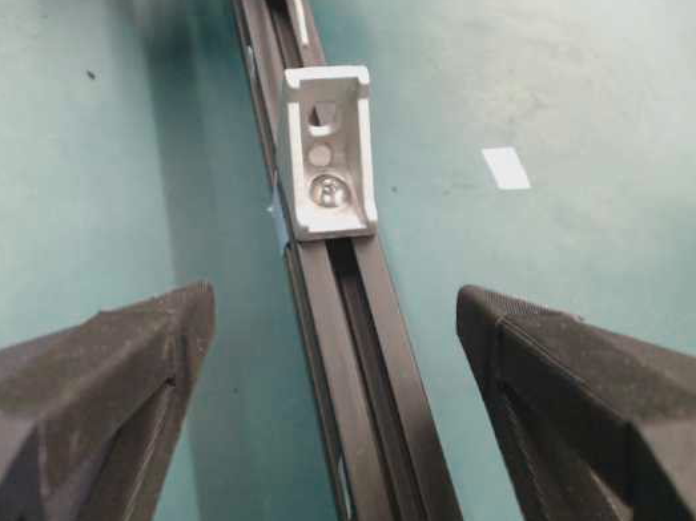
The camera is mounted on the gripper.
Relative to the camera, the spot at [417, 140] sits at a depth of 27.2 centimetres.
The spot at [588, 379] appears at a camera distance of 11.0 centimetres.
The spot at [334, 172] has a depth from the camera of 19.9 centimetres.
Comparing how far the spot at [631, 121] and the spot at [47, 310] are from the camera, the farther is the spot at [631, 121].
